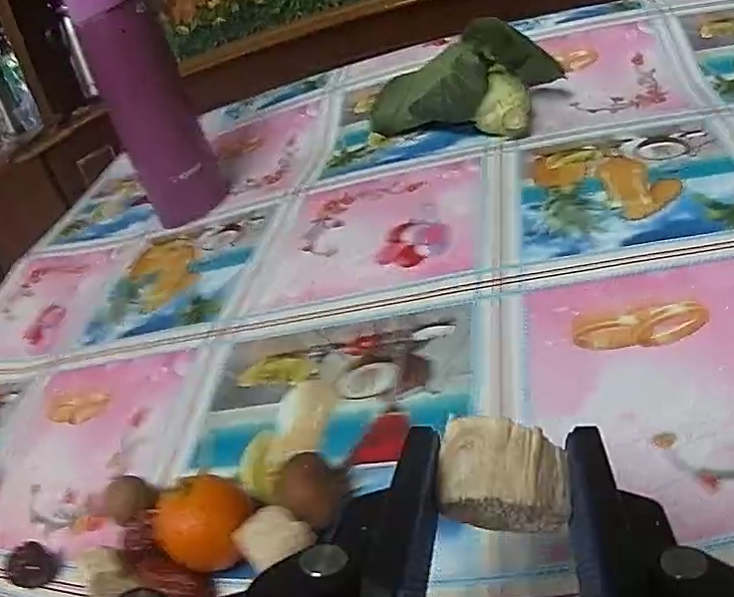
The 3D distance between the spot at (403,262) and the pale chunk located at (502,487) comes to twenty-one centimetres.
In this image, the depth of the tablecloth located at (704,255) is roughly twenty-four centimetres.
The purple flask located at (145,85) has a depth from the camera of forty-one centimetres.
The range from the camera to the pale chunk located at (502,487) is eleven centimetres.
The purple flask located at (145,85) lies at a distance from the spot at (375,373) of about twenty-nine centimetres.
